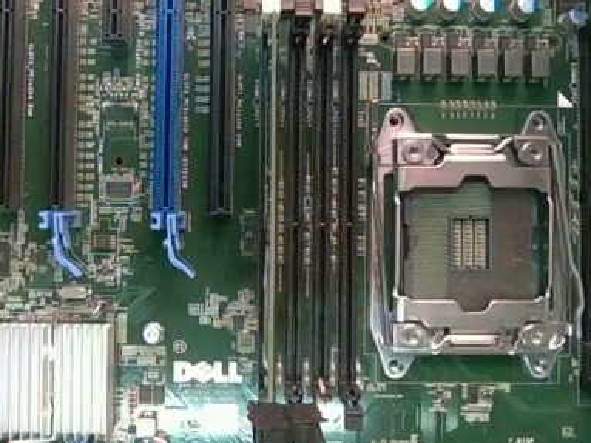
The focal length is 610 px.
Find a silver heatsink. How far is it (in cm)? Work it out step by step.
Location: (50, 377)
Endpoints: (50, 323), (50, 440)
Apparent span = 440 - 323 = 117 px
Real span ≈ 4.3 cm
Depth = focal length * real span / apparent span = 610 * 4.3 / 117 = 22.4 cm
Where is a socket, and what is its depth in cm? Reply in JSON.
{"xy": [474, 227], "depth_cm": 23.5}
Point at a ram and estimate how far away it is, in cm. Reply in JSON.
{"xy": [272, 199], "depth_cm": 23.4}
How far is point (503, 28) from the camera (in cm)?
24.0
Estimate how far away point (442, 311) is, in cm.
23.1
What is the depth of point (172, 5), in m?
0.231
